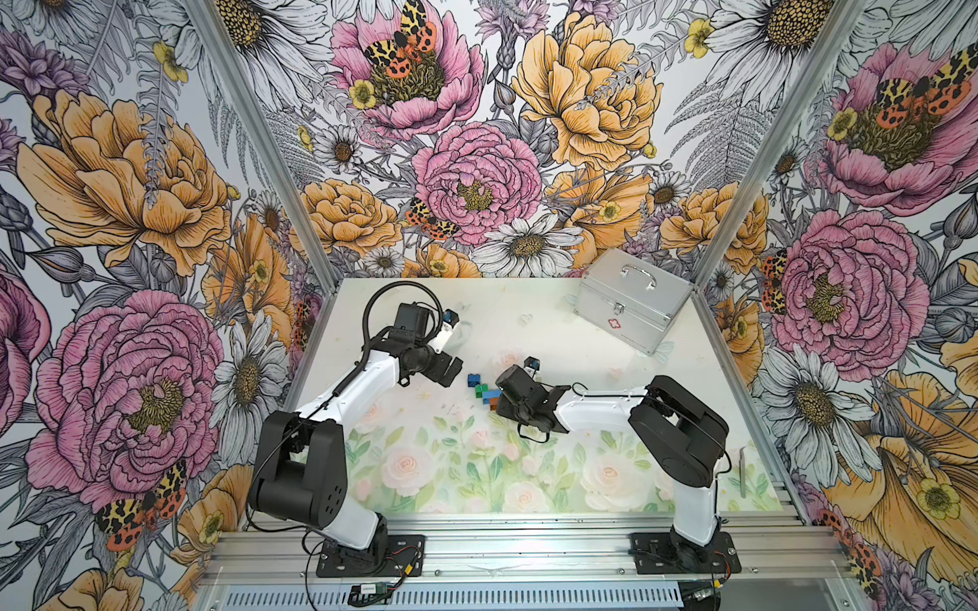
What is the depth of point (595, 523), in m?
0.819
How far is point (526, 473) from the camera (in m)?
0.861
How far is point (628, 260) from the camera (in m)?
1.087
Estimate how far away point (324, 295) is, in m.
1.256
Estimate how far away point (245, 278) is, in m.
0.862
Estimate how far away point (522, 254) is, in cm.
120.1
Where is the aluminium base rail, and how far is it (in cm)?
(458, 546), 116.0 cm
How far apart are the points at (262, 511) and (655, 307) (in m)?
0.879
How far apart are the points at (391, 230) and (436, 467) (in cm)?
66.5
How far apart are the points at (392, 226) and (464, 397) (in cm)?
53.2
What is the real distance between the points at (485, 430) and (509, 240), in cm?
55.5
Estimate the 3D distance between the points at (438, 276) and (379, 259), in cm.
19.1
